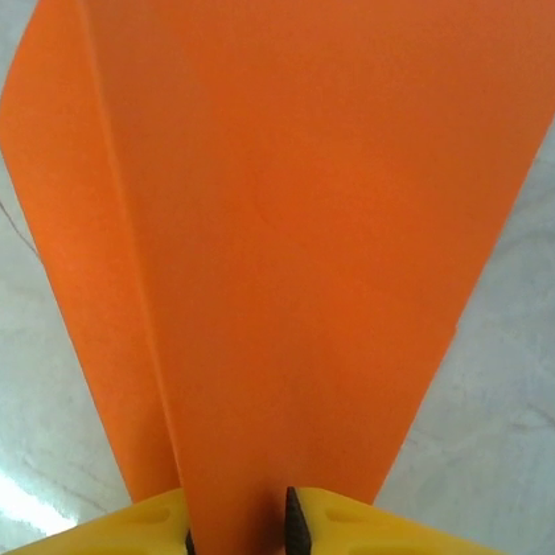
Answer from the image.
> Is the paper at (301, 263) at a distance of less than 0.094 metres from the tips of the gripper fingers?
Yes
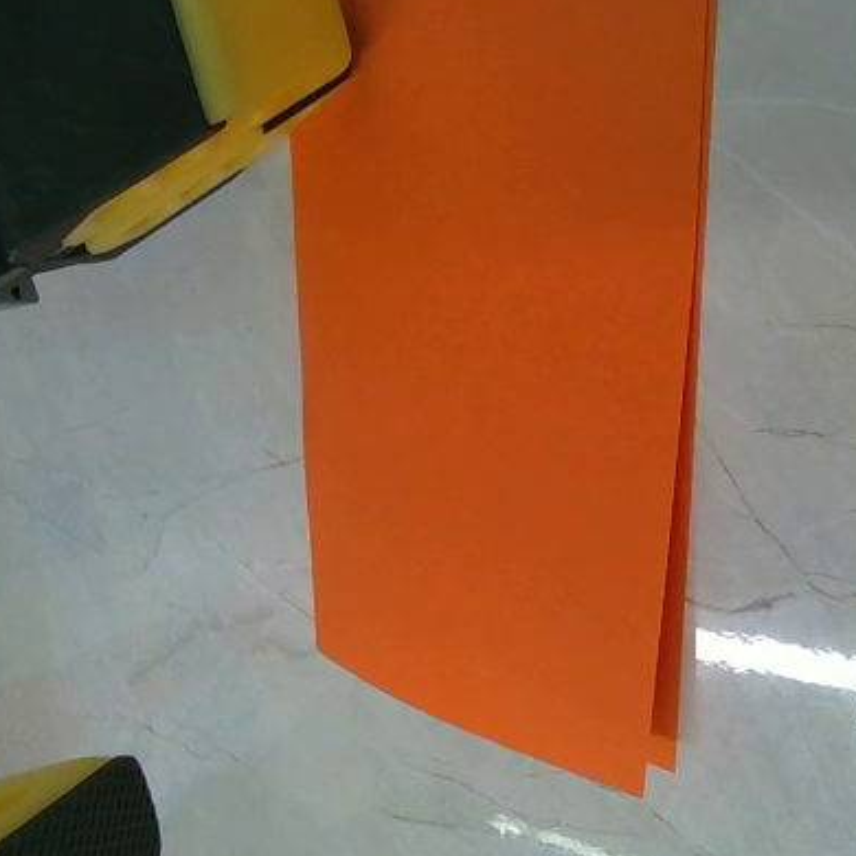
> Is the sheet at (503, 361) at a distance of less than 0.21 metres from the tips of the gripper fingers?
Yes
